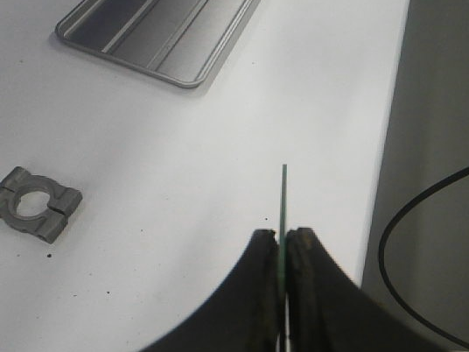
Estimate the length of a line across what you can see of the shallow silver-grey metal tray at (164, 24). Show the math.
Physical size ~ 17.1 cm
Edges: (56, 28), (235, 28)
Size in pixels = 235 - 56 = 179 px
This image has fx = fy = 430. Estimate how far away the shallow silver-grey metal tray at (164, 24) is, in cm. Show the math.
Distance from the camera = focal length * physical size / size in pixels = 430 * 17.1 / 179 = 41.1 cm
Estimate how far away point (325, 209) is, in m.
0.36
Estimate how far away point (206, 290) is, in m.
0.30
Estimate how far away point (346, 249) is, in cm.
33.8
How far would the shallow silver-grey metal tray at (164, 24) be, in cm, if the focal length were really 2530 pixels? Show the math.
Distance from the camera = focal length * physical size / size in pixels = 2530 * 17.1 / 179 = 241.7 cm
